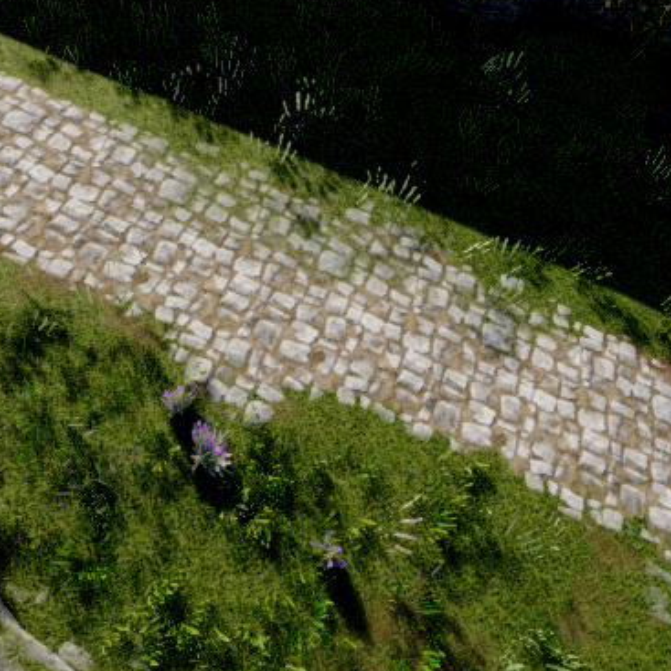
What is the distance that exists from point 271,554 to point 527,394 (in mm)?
4365

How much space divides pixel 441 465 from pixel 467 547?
102 cm

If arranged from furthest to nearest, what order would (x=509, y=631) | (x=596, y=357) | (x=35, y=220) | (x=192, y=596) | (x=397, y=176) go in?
(x=397, y=176)
(x=596, y=357)
(x=35, y=220)
(x=509, y=631)
(x=192, y=596)

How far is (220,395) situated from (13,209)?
4.17 meters

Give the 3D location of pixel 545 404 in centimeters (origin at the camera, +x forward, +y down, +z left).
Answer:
(889, 98, -306)

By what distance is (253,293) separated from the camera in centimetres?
856

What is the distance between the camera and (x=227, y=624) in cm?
670

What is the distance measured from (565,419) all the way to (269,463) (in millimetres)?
4389

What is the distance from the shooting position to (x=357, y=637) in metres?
6.97

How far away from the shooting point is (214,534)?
704 cm

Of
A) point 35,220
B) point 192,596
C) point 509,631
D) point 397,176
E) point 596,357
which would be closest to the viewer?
point 192,596

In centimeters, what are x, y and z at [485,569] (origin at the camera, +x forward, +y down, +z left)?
(764, 284, -182)

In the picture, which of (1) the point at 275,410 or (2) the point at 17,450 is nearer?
(2) the point at 17,450

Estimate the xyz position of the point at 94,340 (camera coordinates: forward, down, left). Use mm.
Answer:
(7667, 52, 3222)

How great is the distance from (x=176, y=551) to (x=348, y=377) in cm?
310

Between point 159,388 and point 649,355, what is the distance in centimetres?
762

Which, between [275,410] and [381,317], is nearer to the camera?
[275,410]

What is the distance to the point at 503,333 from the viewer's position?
30.6ft

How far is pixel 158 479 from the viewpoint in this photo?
7.13m

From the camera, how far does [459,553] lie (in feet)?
25.1

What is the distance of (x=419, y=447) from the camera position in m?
8.14

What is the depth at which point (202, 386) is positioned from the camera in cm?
775

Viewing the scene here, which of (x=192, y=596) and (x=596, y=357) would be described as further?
(x=596, y=357)
